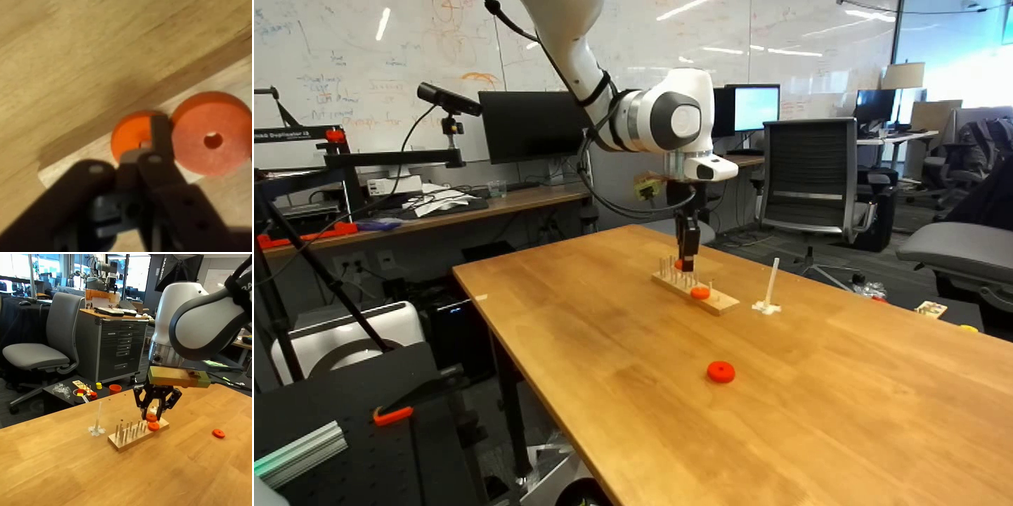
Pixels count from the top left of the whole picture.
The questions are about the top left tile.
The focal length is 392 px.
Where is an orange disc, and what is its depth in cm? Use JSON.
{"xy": [214, 123], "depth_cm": 15.7}
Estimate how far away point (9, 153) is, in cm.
23.7
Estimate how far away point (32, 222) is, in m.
0.10
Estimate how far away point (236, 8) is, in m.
0.21
